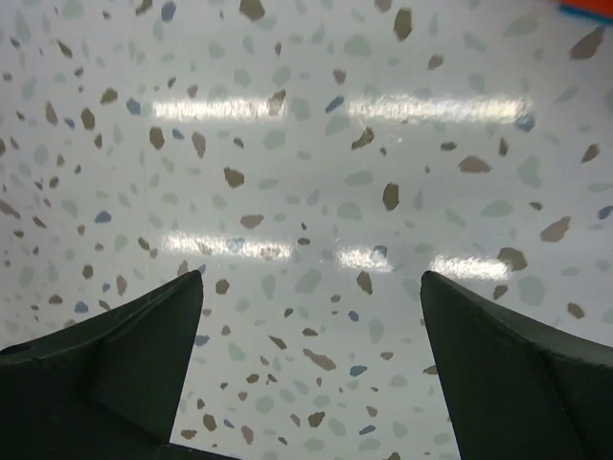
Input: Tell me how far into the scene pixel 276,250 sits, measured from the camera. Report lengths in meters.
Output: 0.315 meters
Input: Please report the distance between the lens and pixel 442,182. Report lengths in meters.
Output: 0.273 meters
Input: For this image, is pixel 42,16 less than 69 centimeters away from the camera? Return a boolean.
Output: true
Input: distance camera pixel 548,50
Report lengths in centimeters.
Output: 24.1 centimeters
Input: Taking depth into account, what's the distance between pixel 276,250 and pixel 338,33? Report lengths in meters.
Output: 0.172 meters
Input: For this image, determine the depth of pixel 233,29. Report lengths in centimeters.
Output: 28.6 centimeters
